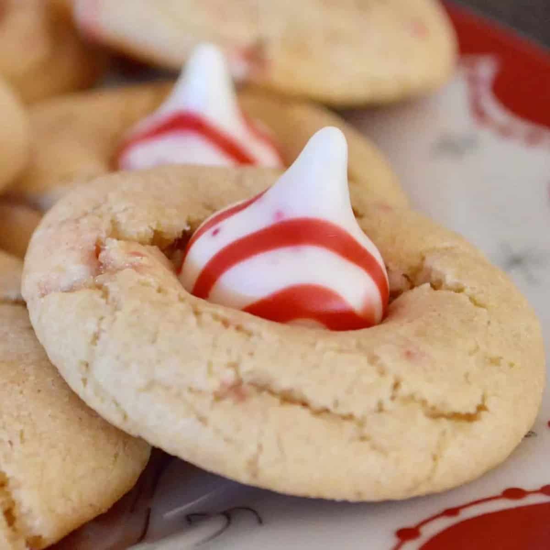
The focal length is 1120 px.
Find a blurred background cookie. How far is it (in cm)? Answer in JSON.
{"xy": [116, 110], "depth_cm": 17.7}
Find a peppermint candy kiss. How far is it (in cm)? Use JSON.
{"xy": [294, 248], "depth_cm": 11.8}
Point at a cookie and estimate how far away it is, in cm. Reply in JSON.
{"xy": [273, 370], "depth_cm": 10.9}
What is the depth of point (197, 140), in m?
0.155
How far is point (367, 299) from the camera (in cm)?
12.0
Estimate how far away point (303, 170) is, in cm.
12.0
